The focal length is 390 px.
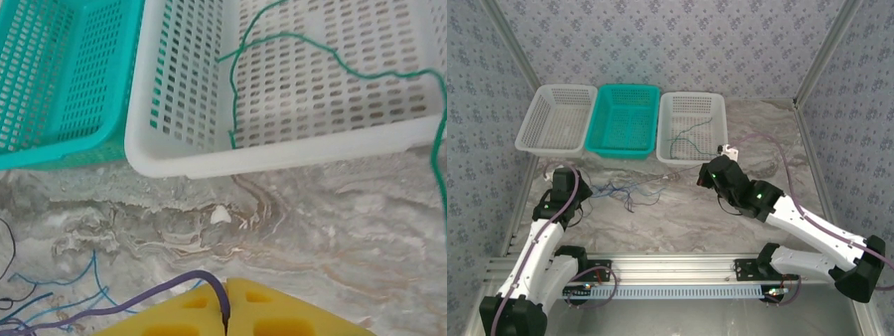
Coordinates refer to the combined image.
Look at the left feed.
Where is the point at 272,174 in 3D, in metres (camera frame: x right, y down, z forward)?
(0.045, 0.006, 0.355)

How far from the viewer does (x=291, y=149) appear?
0.772 ft

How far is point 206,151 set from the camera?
1.187 feet

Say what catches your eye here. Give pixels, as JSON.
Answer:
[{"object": "green cable", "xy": [339, 60]}, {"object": "purple cable", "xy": [140, 300]}]

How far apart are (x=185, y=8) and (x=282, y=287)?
0.912 ft

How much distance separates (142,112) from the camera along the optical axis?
1.032 ft

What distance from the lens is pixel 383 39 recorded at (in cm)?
34.2

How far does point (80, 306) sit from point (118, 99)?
22.7 centimetres

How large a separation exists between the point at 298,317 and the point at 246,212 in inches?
11.11

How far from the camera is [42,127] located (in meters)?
0.525

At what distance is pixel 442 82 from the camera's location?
29.3 centimetres

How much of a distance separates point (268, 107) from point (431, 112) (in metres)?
0.142

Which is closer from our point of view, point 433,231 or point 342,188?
point 433,231

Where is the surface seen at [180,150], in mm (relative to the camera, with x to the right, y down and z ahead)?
(-37, -15, 332)

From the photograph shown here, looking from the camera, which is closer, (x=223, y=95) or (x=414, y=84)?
(x=414, y=84)

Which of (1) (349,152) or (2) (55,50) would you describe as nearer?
(1) (349,152)

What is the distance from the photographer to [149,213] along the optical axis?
1.335ft

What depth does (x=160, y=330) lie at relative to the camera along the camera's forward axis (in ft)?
0.237
